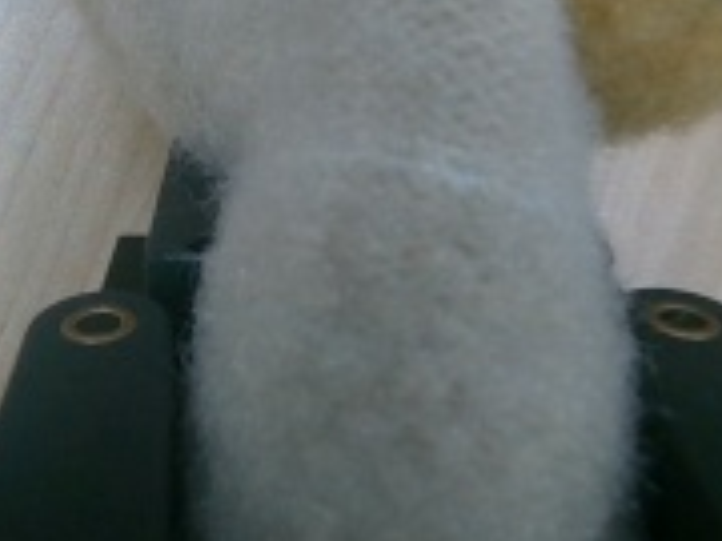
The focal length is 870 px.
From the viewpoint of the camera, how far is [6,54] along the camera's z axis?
129mm

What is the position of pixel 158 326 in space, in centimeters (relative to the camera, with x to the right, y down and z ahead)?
(-1.9, 0.5, 8.0)

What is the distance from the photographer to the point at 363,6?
7.2cm

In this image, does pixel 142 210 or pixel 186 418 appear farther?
pixel 142 210

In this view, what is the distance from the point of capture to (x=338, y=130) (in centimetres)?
7.1

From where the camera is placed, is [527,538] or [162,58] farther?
[162,58]

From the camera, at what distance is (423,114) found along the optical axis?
69mm

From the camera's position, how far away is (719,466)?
0.215ft

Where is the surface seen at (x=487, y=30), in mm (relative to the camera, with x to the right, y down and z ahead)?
(10, -19, 69)

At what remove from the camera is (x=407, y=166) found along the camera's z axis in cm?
6.9

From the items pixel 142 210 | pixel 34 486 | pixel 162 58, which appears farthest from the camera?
pixel 142 210

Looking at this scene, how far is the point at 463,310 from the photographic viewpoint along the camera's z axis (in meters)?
0.07

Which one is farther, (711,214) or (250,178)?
(711,214)

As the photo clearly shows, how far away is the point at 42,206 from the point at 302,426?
0.254 feet

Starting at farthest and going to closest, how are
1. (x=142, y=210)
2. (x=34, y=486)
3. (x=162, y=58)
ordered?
(x=142, y=210), (x=162, y=58), (x=34, y=486)

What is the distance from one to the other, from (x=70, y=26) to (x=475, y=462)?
100 millimetres

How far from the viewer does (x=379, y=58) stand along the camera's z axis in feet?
0.23

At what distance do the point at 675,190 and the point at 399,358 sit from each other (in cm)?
9.5

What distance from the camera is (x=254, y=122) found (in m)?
0.08

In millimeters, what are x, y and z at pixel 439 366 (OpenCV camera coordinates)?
(6, 7, 66)

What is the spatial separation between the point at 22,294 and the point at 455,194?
8.1 cm

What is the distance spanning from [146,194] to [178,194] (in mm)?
37

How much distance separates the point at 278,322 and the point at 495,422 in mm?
18
